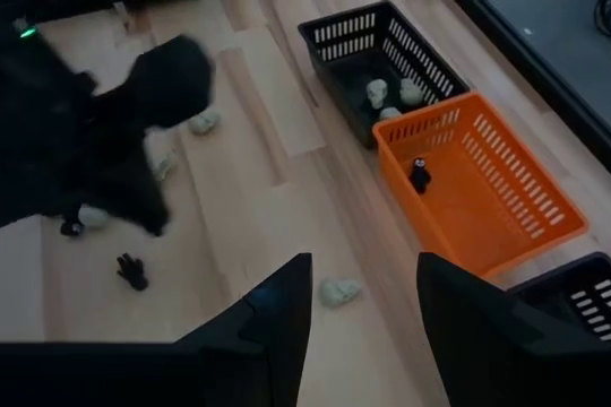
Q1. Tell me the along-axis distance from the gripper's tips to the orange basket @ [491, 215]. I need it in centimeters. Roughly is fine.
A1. 22 cm

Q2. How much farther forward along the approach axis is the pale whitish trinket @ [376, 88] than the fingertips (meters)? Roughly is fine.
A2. 0.31 m

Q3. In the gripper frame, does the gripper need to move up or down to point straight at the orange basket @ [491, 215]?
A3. down

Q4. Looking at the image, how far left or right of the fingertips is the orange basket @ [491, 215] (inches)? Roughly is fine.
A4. right: 6 in

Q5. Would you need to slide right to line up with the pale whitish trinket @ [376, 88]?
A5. yes

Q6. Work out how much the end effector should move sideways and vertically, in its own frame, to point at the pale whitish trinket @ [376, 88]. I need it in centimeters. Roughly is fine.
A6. right: 4 cm / up: 4 cm

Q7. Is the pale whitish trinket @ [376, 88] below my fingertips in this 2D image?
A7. no

